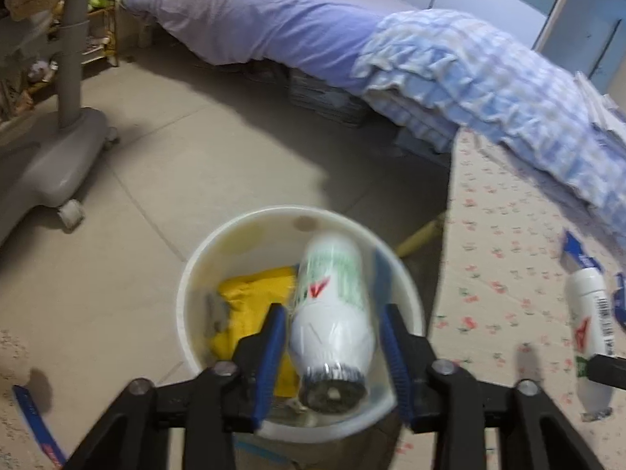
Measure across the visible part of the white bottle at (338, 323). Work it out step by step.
Actual size ≈ 3.2 cm
Edges: (291, 323), (371, 323)
Size in pixels = 371 - 291 = 80 px
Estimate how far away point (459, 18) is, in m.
0.412
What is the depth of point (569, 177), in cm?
36.5
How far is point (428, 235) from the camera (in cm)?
54.0
